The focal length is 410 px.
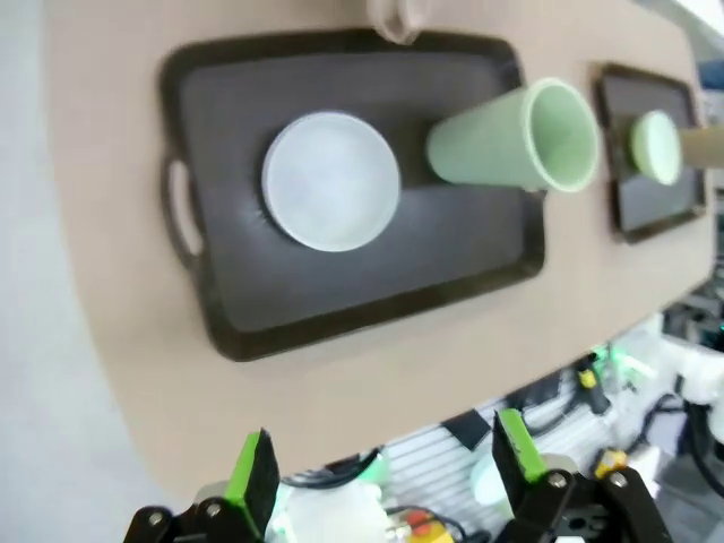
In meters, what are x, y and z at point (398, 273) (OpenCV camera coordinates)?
(0.049, -0.008, 0.459)

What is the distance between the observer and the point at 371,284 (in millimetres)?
447

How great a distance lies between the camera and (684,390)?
689 mm

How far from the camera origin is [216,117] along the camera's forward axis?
342 mm

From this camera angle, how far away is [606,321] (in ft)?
2.341

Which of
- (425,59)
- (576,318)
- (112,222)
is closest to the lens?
(112,222)

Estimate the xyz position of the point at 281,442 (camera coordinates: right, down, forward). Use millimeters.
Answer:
(-85, 186, 440)

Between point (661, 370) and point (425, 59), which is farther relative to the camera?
point (661, 370)

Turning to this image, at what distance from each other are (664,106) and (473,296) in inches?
26.29

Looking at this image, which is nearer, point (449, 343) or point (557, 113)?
point (557, 113)

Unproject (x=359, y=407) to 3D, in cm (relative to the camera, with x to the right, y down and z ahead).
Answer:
(0.5, 15.4, 47.8)

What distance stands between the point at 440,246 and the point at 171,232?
11.78 inches

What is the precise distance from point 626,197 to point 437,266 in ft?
1.412

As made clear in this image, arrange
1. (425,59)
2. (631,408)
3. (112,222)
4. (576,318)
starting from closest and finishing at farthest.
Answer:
1. (112,222)
2. (425,59)
3. (576,318)
4. (631,408)

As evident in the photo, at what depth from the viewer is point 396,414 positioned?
50.8 centimetres

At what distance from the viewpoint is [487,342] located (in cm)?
55.5

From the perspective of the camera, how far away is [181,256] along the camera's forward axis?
1.158ft

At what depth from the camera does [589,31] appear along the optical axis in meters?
0.564

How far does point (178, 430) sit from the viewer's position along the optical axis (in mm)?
383

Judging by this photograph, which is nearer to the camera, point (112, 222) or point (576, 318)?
point (112, 222)

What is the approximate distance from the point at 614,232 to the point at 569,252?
159mm

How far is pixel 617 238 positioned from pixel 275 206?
65.4 centimetres

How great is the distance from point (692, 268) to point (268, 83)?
1113mm
